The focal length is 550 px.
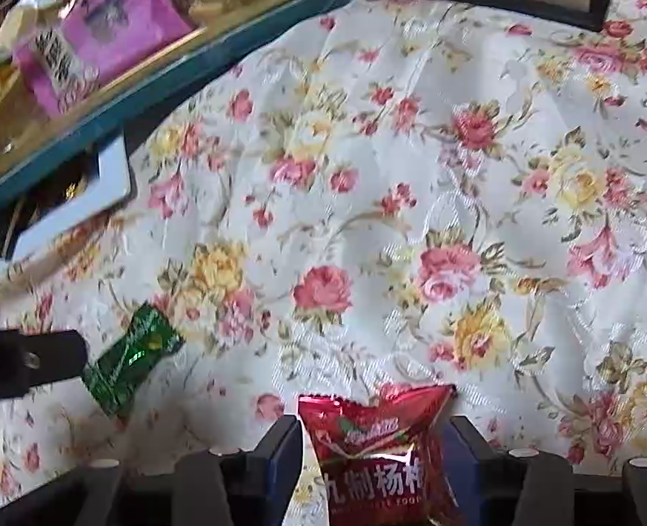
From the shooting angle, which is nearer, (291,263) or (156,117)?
(291,263)

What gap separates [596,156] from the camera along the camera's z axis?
22.1cm

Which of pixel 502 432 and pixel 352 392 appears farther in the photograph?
pixel 352 392

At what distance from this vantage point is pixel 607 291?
20.3cm

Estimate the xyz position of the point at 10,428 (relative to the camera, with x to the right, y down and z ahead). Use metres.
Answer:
(-0.193, 0.096, 0.288)

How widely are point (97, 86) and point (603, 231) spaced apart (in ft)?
0.904

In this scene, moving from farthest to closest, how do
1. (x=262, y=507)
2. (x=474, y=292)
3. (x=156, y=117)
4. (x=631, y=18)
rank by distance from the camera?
1. (x=156, y=117)
2. (x=631, y=18)
3. (x=474, y=292)
4. (x=262, y=507)

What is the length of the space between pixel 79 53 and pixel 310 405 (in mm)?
243

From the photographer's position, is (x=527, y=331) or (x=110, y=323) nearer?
(x=527, y=331)

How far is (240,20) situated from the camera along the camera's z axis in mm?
289

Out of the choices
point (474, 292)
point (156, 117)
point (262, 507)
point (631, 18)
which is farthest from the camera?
point (156, 117)

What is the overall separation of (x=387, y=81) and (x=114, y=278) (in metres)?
0.179

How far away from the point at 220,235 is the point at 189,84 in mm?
103

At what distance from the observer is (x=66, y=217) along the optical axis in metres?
0.307

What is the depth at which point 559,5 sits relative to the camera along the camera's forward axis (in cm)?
25.8

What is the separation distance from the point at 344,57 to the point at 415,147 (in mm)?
75

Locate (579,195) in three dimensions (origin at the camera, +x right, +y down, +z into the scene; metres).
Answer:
(0.110, -0.031, 0.221)

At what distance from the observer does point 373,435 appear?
0.614ft

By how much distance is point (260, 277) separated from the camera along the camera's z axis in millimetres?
261

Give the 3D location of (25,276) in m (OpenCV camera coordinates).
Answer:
(-0.185, 0.006, 0.307)

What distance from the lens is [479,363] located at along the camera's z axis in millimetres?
212

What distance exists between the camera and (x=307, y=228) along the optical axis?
0.255 m

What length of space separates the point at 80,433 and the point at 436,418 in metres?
0.192
